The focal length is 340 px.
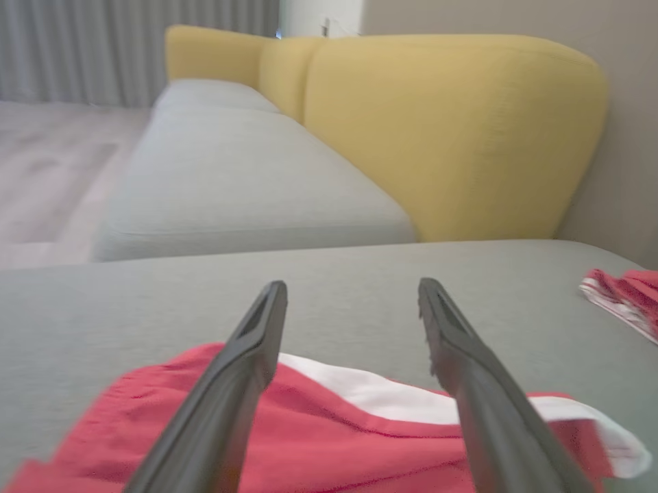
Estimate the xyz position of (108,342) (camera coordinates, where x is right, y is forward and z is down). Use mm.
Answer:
(-166, 255, 72)

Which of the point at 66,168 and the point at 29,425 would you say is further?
the point at 66,168

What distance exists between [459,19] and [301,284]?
1092mm

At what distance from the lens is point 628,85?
59.9 centimetres

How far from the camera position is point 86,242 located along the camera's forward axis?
3.536ft

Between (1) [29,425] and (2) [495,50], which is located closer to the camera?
(1) [29,425]

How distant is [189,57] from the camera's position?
246.1 centimetres

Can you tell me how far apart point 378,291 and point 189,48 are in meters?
2.743

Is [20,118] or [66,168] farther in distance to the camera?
[20,118]

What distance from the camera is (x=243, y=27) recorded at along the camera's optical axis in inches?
125.90

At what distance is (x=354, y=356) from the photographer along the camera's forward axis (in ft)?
0.845

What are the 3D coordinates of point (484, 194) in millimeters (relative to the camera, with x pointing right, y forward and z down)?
(290, 612, -98)

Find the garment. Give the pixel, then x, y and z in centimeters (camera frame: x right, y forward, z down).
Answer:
[336, 438], at (0.4, 18.2, 10.8)

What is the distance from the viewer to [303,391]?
198mm

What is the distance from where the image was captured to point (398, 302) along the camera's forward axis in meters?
0.327

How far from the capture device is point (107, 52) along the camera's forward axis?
2.952 meters

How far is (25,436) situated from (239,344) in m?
0.205

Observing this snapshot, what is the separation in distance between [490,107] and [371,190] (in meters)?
0.284
